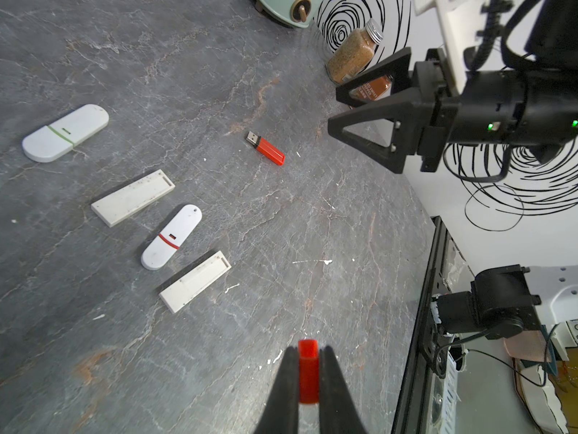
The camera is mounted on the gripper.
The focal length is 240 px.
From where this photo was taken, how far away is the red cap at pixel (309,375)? 8.5cm.
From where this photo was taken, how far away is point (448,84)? 18.3cm.
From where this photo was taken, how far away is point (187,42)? 29.9cm.
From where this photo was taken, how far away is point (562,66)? 16.7cm.
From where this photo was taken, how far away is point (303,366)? 8.7cm.
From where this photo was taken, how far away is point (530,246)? 56.6cm.
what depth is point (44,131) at 17.7cm.
